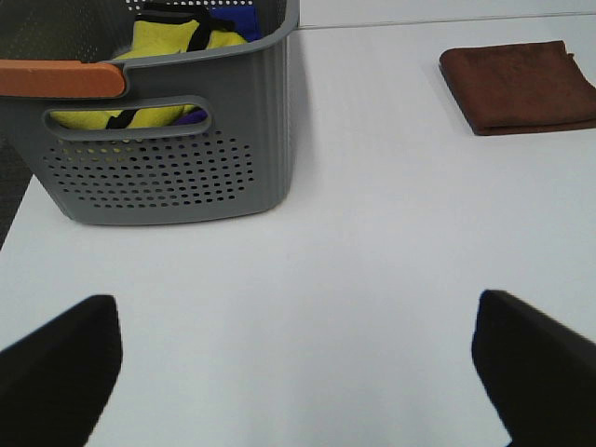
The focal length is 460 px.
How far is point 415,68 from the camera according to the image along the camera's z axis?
1.915 feet

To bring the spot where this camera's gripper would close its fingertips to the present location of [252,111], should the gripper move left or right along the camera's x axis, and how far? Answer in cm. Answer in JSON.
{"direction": "left", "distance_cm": 3.2}

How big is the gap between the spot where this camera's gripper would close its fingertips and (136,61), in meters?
0.231

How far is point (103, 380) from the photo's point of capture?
0.111 meters

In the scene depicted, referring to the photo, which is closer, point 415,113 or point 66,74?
point 66,74

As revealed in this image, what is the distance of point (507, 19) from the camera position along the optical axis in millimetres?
643

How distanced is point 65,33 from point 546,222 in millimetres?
525

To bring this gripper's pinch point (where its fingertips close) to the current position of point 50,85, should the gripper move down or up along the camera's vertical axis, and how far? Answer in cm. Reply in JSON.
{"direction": "up", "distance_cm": 10.6}

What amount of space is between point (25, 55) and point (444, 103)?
43.5cm

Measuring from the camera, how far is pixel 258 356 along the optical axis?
35.6cm

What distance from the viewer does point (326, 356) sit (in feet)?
1.160

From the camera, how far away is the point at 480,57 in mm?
557

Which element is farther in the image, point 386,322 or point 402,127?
point 402,127

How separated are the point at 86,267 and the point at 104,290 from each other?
0.127 feet

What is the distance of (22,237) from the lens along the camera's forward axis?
1.437 ft

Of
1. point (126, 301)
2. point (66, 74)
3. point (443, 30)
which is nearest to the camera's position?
point (66, 74)

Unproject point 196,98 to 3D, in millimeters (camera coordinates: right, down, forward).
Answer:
(-69, -73, 319)

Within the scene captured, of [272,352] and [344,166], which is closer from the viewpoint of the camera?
[272,352]

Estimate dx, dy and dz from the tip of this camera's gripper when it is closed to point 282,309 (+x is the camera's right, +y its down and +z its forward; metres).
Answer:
(-0.011, 0.056, 0.259)

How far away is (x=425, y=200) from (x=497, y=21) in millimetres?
348

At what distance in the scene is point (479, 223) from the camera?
1.398 ft

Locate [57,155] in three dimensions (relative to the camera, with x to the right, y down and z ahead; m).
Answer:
(-0.185, -0.036, 0.358)

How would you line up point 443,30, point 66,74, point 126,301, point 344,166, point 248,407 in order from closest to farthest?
point 66,74, point 248,407, point 126,301, point 344,166, point 443,30

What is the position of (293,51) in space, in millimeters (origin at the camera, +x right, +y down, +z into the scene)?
(-3, -202, 614)

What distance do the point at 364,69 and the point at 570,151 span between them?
0.252 metres

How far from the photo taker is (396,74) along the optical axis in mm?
577

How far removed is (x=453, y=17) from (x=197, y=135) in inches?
18.71
